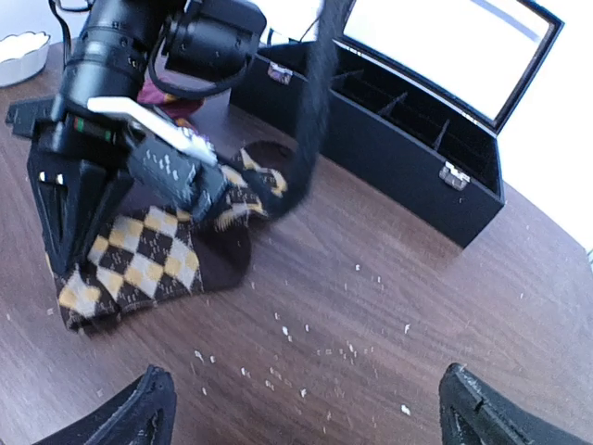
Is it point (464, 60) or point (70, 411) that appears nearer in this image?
point (70, 411)

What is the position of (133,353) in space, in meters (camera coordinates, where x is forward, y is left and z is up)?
(0.161, 0.102, -0.081)

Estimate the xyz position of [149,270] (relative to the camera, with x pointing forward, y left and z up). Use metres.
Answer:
(0.197, 0.104, -0.034)

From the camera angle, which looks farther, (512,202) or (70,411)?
(512,202)

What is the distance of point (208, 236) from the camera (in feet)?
0.771

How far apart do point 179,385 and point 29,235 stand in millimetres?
165

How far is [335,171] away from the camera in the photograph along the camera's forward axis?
0.352 meters

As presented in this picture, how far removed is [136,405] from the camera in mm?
68

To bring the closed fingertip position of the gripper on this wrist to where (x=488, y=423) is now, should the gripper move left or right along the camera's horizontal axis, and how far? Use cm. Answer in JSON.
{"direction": "right", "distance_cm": 4.7}

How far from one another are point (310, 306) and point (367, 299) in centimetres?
5.0

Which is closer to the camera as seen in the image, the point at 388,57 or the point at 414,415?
the point at 414,415

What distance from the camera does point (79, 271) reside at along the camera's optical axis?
0.164m

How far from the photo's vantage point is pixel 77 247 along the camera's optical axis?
0.159 metres

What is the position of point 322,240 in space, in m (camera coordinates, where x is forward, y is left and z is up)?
(0.273, -0.019, -0.017)

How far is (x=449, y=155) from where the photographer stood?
17.15 inches

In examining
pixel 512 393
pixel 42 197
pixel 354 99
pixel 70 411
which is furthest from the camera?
pixel 354 99

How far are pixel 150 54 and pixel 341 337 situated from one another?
23.8 cm

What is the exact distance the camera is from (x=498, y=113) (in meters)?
0.450

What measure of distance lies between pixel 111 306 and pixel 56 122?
0.357 feet

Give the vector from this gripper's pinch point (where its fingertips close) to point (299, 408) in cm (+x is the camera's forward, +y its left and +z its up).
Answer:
(7.8, 0.2, -6.1)

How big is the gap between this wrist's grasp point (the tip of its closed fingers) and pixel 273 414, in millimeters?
96

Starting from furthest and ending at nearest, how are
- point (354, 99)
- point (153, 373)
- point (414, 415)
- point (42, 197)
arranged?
point (354, 99)
point (414, 415)
point (42, 197)
point (153, 373)

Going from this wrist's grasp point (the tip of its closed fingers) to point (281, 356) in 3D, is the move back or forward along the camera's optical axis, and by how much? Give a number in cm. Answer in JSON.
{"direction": "forward", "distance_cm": 9.9}

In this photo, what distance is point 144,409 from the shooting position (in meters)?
0.072

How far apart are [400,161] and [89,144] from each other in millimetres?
287

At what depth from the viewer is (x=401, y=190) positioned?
339 millimetres

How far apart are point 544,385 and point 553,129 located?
1.579 ft
